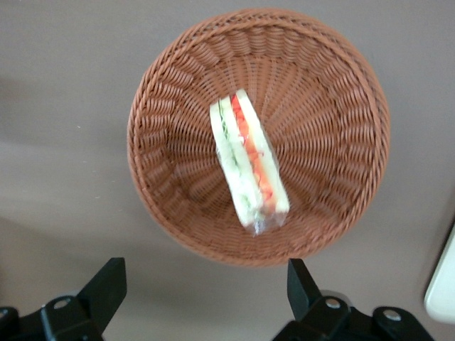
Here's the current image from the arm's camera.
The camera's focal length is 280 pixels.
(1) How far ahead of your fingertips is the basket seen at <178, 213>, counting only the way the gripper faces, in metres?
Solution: That'd be 0.189 m.
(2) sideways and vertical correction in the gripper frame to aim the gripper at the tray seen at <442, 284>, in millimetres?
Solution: It's 331 mm right and 151 mm down in the gripper's frame.
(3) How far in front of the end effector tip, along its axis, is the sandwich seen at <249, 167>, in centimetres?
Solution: Approximately 11.8 cm.
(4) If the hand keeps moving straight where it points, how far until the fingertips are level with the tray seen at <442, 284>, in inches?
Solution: Roughly 8.7 in ahead of the tips.
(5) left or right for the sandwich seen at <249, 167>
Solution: Right for the sandwich seen at <249, 167>.
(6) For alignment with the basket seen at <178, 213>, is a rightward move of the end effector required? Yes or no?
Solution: No
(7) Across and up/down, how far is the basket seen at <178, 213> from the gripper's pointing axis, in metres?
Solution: Go 0.053 m left and 0.030 m down.
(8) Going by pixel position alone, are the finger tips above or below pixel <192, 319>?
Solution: The finger tips appear above pixel <192, 319> in the photo.
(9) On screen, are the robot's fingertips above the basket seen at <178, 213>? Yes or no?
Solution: No.
